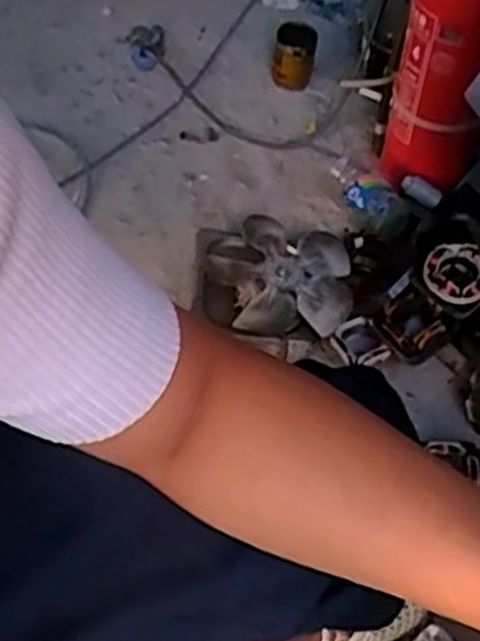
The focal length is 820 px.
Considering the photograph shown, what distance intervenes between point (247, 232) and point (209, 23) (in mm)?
509

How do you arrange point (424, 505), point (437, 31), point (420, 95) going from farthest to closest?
point (420, 95)
point (437, 31)
point (424, 505)

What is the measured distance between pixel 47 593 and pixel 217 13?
1.170 metres

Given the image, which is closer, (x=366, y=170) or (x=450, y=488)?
(x=450, y=488)

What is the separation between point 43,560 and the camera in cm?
43.3

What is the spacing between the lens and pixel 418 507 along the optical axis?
0.346 meters

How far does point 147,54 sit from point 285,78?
0.229 metres

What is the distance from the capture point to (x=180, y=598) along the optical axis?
0.444 metres

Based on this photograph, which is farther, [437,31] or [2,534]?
[437,31]

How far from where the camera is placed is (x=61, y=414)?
1.077ft

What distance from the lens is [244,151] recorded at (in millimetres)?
1206

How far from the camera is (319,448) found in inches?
14.17

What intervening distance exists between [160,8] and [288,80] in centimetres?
30.5

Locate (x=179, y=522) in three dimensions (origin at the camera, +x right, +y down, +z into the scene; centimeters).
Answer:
(-3.1, 10.2, 41.4)

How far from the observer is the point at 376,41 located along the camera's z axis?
1.210 meters

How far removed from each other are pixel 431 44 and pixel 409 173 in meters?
0.211

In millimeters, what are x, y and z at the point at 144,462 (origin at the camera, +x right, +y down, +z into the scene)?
(-46, 68, 390)

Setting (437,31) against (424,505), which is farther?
(437,31)

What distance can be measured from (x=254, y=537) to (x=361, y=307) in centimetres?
62.3

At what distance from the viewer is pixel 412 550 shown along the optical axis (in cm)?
34.2

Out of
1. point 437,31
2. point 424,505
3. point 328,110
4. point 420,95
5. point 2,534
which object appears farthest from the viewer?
point 328,110

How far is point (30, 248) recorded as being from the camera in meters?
0.276

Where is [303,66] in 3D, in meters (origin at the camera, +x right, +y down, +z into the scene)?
(0.097, -0.390, 1.246)
